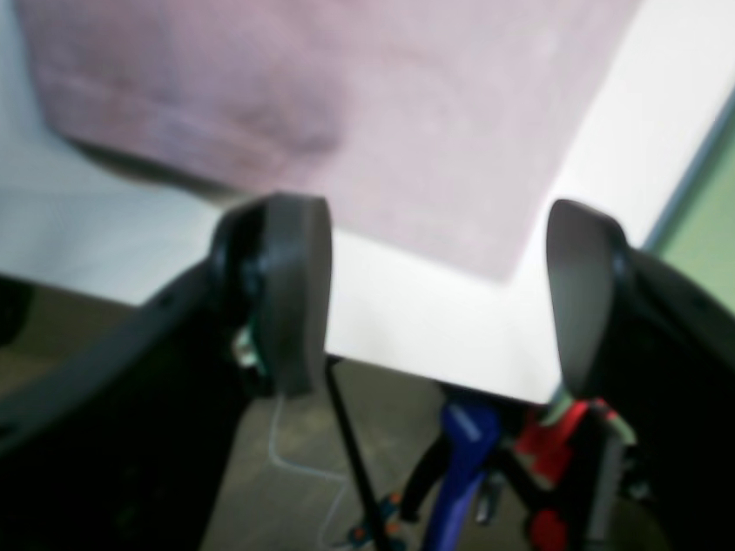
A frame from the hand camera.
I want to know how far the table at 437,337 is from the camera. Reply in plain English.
Estimated at 20.2 cm.
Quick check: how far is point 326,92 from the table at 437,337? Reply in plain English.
Estimated: 10.6 cm.
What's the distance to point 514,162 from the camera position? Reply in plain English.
Estimated at 18.1 cm.
